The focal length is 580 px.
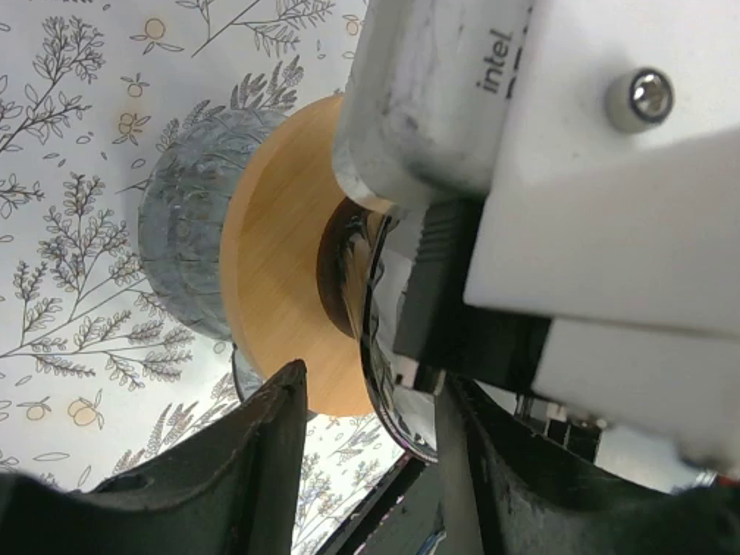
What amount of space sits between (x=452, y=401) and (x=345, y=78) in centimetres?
24.1

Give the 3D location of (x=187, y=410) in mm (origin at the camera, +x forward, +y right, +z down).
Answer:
(291, -93, 68)

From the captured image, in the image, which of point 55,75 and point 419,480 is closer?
point 55,75

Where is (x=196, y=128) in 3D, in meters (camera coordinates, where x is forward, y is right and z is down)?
(0.268, -0.080, -0.068)

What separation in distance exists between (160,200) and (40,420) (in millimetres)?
109

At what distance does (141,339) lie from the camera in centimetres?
26.9

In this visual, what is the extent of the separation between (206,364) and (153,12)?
0.537 feet

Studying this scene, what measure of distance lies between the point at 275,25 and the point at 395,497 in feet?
1.025

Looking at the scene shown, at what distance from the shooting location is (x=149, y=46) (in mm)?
248

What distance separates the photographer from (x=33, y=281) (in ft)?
0.774

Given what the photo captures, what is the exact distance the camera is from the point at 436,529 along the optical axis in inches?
17.24

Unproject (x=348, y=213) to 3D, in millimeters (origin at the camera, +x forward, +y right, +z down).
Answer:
(194, -7, -21)

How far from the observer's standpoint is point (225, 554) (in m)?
0.063

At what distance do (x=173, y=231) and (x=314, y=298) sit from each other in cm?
10.3

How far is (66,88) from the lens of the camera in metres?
0.232

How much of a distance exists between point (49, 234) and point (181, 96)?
0.271ft

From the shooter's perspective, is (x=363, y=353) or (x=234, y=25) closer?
(x=363, y=353)

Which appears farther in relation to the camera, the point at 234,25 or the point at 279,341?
the point at 234,25

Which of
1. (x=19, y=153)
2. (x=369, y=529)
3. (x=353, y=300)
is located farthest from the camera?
(x=369, y=529)

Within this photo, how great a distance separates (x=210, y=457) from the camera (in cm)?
8.4

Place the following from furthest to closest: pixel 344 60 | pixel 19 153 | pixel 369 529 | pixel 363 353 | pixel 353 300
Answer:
pixel 369 529 > pixel 344 60 > pixel 19 153 > pixel 353 300 > pixel 363 353

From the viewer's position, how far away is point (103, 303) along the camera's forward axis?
0.255 m

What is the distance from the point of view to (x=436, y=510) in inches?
17.12
